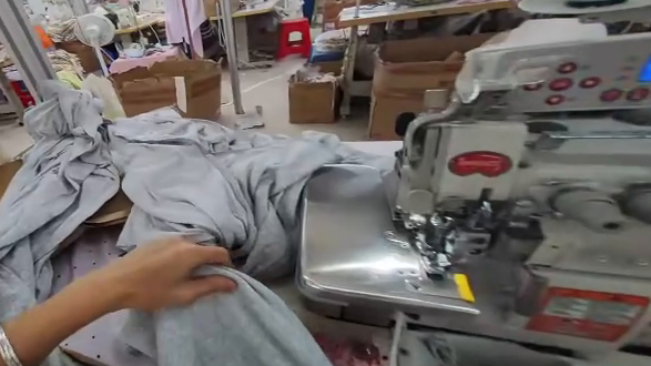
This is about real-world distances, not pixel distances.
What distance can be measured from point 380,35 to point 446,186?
2091 millimetres

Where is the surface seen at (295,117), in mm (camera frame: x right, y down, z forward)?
(-168, -552, 2340)

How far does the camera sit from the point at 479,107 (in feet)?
0.927

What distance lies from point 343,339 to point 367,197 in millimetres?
186

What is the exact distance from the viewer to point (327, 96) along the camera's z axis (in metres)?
2.247

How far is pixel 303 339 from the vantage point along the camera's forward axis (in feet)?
1.052

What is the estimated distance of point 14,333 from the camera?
0.671ft

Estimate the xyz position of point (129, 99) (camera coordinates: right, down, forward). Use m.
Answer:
(-1.098, -0.672, 1.838)

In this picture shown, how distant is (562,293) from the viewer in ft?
1.185

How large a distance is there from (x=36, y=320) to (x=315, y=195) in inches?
12.37

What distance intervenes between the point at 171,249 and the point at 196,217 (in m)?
0.081

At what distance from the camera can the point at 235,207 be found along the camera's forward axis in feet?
1.271

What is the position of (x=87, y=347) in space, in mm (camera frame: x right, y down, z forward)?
(-232, 233, 318)

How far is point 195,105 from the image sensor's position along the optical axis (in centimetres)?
200.0

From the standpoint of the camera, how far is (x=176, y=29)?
108.27 inches

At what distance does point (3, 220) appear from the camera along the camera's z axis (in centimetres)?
33.5
